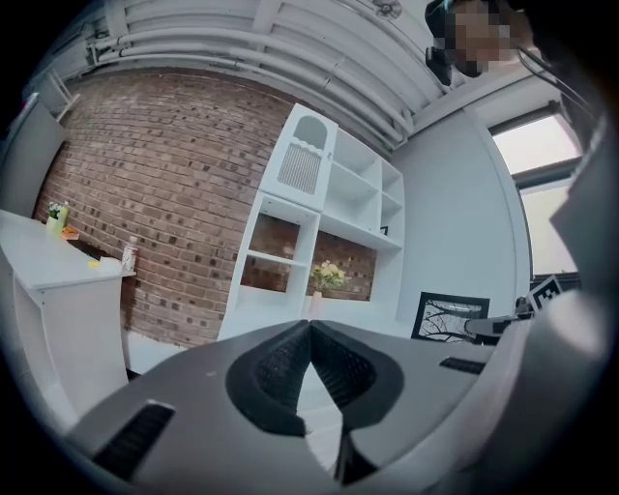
### Check if pixel (x=348, y=263) is closer to camera than pixel (x=307, y=352).
[A] Yes
[B] No
[B]

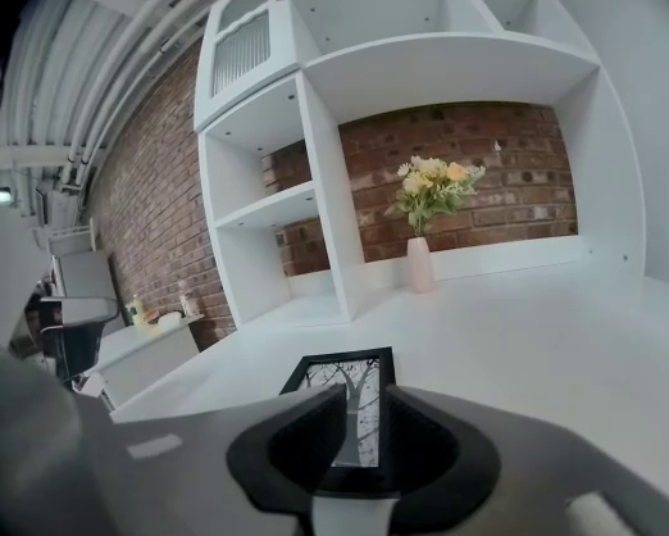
### Check if pixel (x=253, y=137) is closer to camera than pixel (x=328, y=214).
[A] No
[B] Yes
[A]

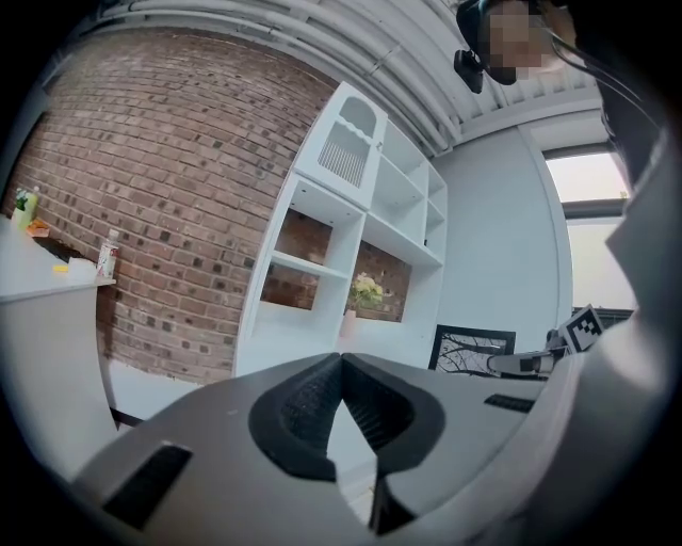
### Check if pixel (x=390, y=209) is closer to camera than pixel (x=292, y=330).
[A] No
[B] Yes
[A]

